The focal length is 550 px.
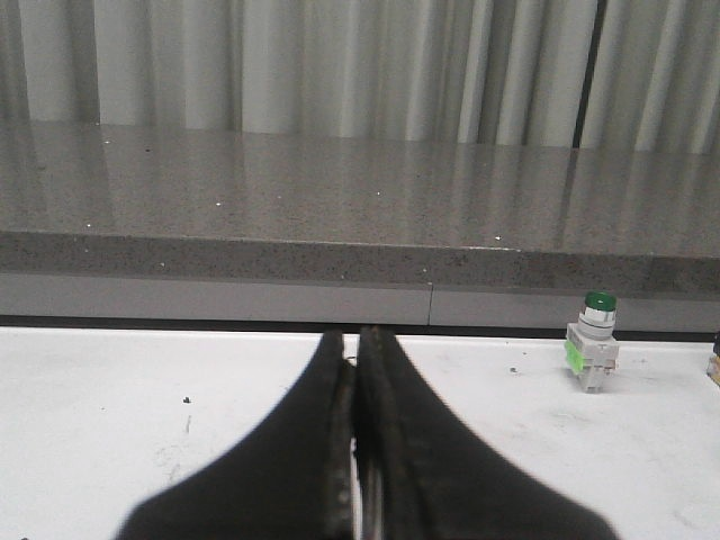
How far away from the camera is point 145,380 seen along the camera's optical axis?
45.2 cm

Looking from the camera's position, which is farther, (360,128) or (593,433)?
(360,128)

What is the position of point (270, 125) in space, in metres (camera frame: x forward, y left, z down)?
(1.078, 0.176, -0.233)

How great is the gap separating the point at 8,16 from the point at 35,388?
87.2 cm

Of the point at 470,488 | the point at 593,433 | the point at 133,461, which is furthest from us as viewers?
the point at 593,433

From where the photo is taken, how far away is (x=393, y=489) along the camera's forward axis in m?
0.074

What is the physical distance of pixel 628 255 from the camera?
51.9cm

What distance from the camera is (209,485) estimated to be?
64 millimetres

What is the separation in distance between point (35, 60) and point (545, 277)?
985 mm

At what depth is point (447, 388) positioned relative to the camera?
1.517 ft

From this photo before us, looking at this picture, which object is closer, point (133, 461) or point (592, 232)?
point (133, 461)

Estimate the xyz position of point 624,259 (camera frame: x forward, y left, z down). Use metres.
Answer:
(0.520, -0.247, 0.013)

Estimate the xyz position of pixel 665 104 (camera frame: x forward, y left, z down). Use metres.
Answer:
(1.109, -0.607, -0.281)

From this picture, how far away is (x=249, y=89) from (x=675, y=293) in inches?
32.21

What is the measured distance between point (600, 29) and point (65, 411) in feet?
3.545

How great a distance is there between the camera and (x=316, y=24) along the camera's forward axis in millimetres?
1055

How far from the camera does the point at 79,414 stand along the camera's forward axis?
0.408 m

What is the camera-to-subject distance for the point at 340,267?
0.516 m

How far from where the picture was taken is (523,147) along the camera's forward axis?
1.080 meters

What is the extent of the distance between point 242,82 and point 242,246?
2.166ft

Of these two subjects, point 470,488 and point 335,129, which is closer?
point 470,488

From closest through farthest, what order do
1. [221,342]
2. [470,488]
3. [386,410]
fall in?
1. [470,488]
2. [386,410]
3. [221,342]

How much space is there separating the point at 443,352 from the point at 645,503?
0.203 m
